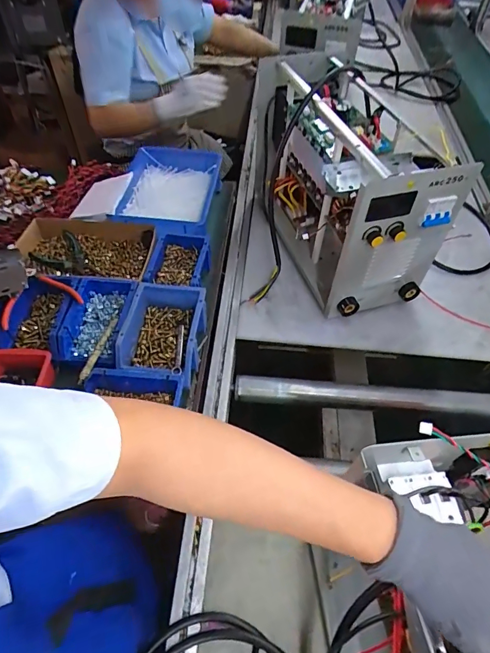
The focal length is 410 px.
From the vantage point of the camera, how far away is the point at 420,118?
54.42 inches

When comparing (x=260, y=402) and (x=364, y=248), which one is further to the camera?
(x=260, y=402)

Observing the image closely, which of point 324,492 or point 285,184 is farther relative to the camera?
point 285,184

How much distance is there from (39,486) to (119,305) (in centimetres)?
55.6

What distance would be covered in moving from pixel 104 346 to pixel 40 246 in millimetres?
328

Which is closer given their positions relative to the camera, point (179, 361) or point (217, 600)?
point (217, 600)

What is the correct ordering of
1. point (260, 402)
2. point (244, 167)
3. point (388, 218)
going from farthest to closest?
1. point (244, 167)
2. point (260, 402)
3. point (388, 218)

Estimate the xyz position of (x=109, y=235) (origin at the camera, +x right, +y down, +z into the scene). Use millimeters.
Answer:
(-287, -192, 870)

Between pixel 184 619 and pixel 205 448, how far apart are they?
370mm

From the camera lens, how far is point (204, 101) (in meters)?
1.065

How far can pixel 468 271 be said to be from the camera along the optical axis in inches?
35.45

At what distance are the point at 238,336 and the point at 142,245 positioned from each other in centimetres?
27.9

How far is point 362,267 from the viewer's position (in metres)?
0.693

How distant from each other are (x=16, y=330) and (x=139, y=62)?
76.8 cm

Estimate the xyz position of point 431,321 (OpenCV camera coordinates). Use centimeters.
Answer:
(37.2, -1.0, 80.0)

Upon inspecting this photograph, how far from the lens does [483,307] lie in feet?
2.742

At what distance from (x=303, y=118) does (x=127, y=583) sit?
80.6 cm

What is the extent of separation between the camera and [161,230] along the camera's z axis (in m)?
0.823

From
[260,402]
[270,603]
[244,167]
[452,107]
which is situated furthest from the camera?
[452,107]

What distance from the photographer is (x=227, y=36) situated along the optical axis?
150.4cm

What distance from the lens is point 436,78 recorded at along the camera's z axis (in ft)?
4.946

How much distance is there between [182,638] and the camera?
49.3 centimetres

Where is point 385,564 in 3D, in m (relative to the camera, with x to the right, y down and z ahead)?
(0.093, 0.159, 0.265)
